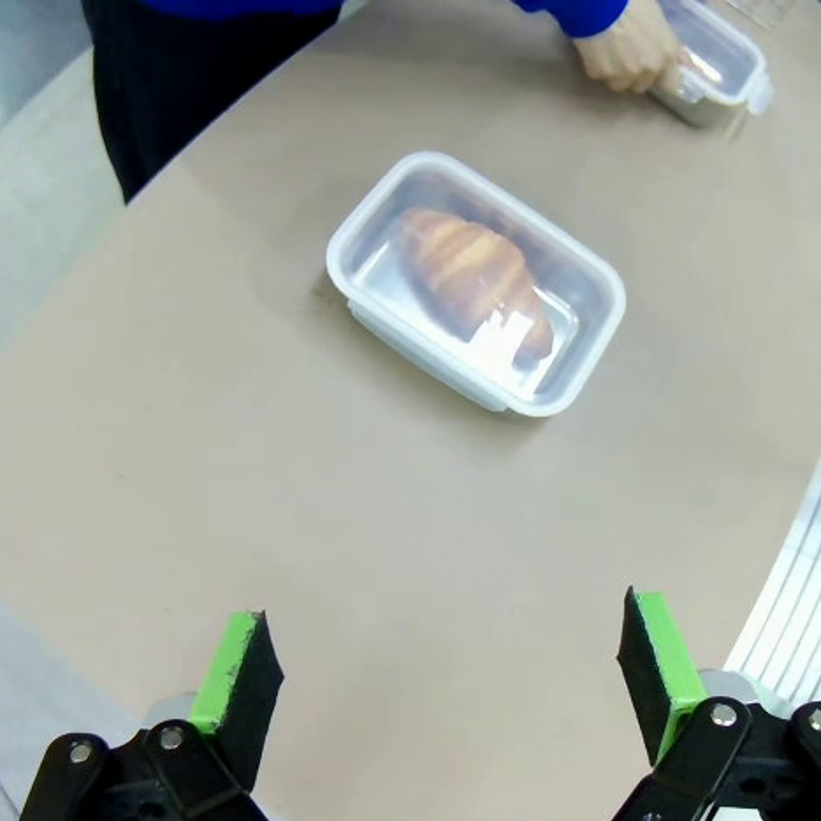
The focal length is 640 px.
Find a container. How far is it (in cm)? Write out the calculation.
Pixel: (463, 280)
Edge pixels: (356, 208), (593, 366)
Size in pixels = sqrt((593 - 356)**2 + (366 - 208)**2) = 285 px
Actual size ~ 19.5 cm
Depth = focal length * actual size / size in pixels = 640 * 19.5 / 285 = 43.8 cm
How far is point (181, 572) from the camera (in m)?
0.403
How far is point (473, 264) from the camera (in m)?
0.436
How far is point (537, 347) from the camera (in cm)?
46.4
